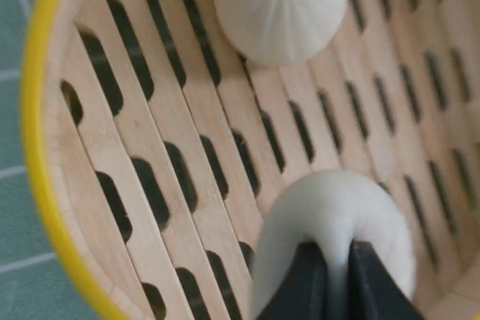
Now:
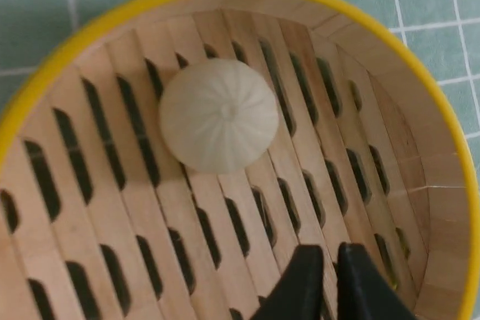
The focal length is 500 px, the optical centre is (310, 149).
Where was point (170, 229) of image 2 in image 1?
[233, 131]
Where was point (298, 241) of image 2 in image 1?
[367, 152]
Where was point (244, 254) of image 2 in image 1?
[309, 160]
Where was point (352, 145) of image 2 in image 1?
[430, 46]
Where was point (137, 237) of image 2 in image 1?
[201, 137]
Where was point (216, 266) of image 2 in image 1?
[281, 171]
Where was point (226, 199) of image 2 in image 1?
[290, 102]
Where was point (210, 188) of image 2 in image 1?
[273, 88]
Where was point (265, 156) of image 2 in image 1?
[331, 55]
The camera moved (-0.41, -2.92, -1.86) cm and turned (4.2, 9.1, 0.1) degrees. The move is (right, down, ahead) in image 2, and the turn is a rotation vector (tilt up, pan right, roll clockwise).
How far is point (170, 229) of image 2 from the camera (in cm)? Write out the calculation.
In image 1: (233, 131)
Lens distortion: small
Without the rotation = (233, 131) rotated by (-4.2, -9.1, -0.1) degrees = (149, 168)
Shift in y = 168 - 229 = -61 px
Pixels from centre = 168 - 149 = 19 px
Depth = (focal length · move down - pixels from centre · move ahead) / shift = (500 · (-2.92) - 19 · (-1.86)) / (-61) = (-1460 - (-35.34)) / (-61) = -1424.66 / (-61) = 23.4 cm
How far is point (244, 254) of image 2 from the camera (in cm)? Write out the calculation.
In image 1: (309, 160)
Lens distortion: small
Without the rotation = (309, 160) rotated by (-4.2, -9.1, -0.1) degrees = (229, 197)
Shift in y = 197 - 254 = -57 px
Pixels from centre = 197 - 149 = 48 px
Depth = (focal length · move down - pixels from centre · move ahead) / shift = (500 · (-2.92) - 48 · (-1.86)) / (-57) = (-1460 - (-89.28)) / (-57) = -1370.72 / (-57) = 24.0 cm
